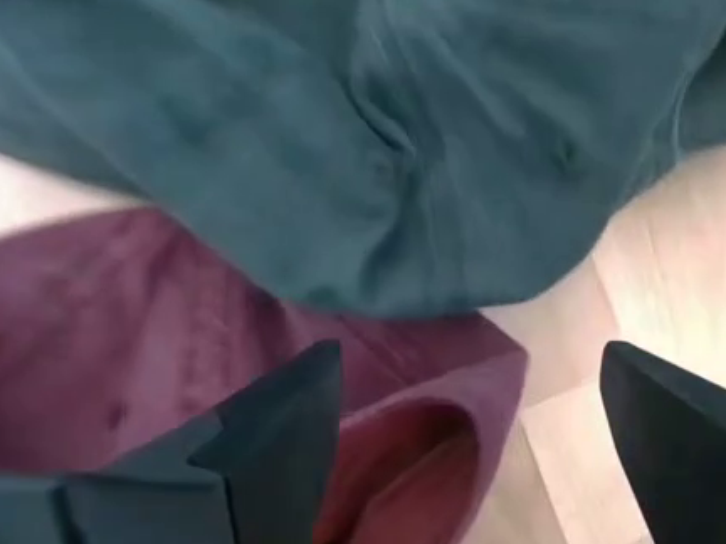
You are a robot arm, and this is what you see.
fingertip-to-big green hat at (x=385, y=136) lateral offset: Left by 2.0 cm
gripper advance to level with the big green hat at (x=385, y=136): 6.5 cm
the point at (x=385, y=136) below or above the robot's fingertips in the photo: Above
